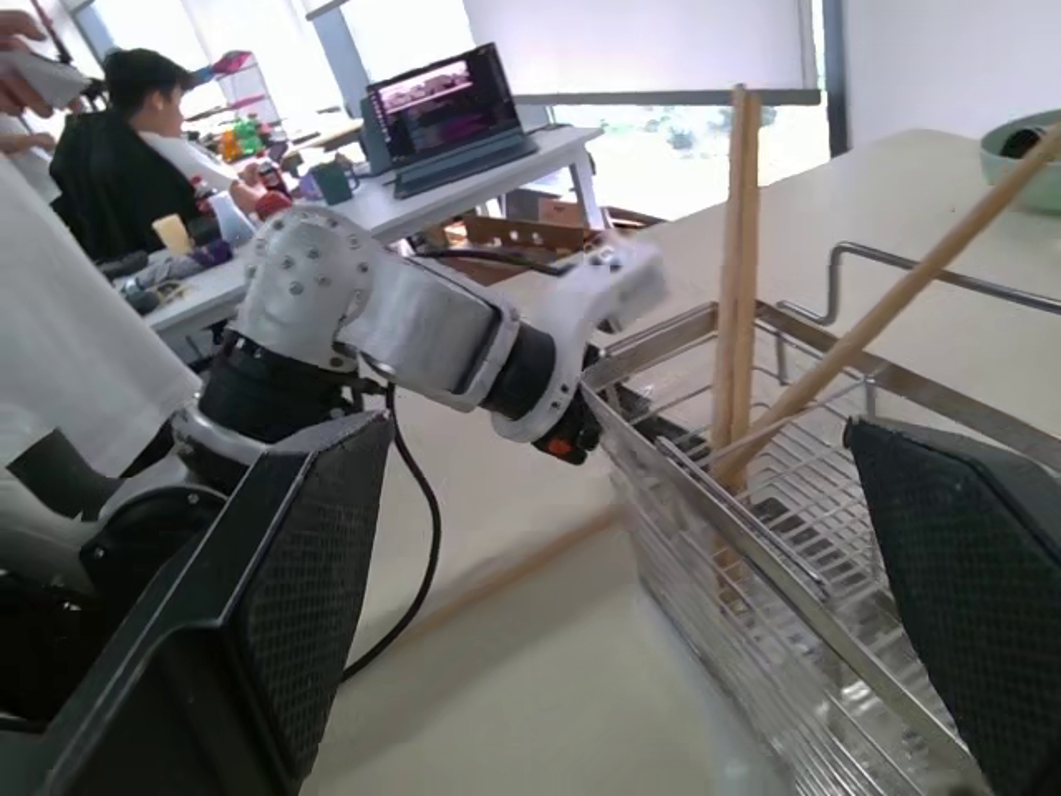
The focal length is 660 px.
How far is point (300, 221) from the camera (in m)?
0.28
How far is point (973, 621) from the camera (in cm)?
7.1
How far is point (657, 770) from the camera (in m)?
0.27
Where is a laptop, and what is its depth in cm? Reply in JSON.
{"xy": [448, 120], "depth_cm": 132.6}
